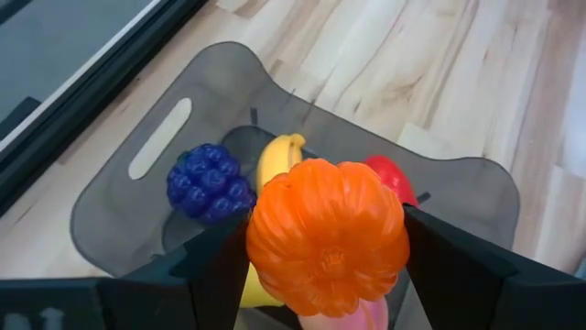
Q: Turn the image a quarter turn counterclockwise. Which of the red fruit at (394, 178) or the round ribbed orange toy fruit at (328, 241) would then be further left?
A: the red fruit
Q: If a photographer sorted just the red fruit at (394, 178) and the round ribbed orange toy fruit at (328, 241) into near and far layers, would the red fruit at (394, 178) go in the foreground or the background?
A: the background
